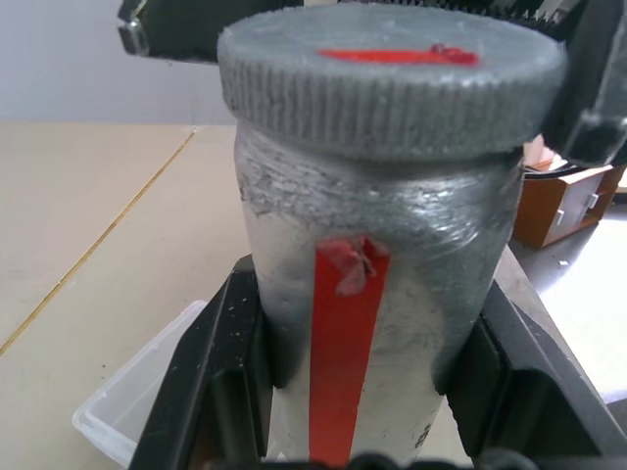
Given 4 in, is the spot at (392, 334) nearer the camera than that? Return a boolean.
true
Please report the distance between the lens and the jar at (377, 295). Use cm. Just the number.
5.7
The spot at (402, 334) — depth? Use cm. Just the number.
6.1
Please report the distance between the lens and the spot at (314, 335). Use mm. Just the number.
62
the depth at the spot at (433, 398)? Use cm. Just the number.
7.8
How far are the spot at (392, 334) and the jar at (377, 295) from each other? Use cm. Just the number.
0.8
